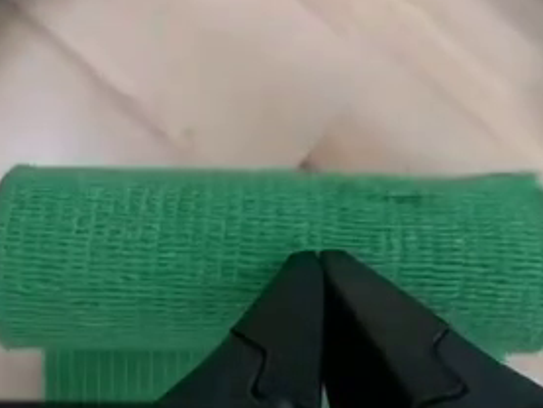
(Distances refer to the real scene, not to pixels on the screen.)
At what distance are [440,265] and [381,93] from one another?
5.3cm

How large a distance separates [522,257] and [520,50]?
65 millimetres

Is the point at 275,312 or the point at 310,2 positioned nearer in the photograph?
the point at 275,312

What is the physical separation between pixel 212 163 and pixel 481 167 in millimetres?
65

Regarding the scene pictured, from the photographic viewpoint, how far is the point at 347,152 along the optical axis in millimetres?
152

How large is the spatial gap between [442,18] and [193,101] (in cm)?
6.5

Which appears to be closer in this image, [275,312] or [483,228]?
[275,312]

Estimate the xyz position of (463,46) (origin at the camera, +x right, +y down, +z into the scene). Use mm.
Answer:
(47, -39, 155)

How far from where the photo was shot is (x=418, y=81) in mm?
154

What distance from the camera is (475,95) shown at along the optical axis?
155 mm

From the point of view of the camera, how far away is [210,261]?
0.378 feet

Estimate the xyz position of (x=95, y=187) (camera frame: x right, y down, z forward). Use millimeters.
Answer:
(-34, -3, 121)

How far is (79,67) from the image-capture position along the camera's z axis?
14.8 centimetres

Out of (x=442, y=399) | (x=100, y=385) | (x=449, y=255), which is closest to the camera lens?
(x=442, y=399)

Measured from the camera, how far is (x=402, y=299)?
0.277 ft

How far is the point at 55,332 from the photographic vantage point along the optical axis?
11.9cm

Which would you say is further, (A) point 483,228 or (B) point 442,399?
(A) point 483,228

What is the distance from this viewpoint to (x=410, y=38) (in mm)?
154

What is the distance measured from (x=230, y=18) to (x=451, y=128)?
6.0cm

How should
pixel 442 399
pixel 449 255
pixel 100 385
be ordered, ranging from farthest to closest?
pixel 100 385 → pixel 449 255 → pixel 442 399

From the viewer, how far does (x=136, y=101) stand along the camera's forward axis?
0.487 ft

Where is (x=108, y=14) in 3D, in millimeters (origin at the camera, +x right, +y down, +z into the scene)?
(-39, -45, 149)
